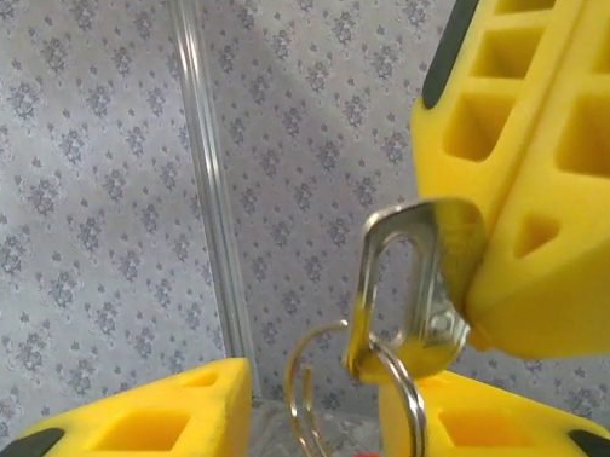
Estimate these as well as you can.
Estimate the real-world distance between point (162, 318) and point (68, 157). (in cm) Answer: ~30.8cm.
distance from point (604, 341) to point (67, 203) in cm? Answer: ~71.4cm.
How far back from the lens is point (234, 58) in cm? Answer: ~83.3cm.
Range to point (351, 382) in cm? Answer: ~86.1cm.
From the camera, how far is point (551, 376) in cm? Answer: ~68.6cm.
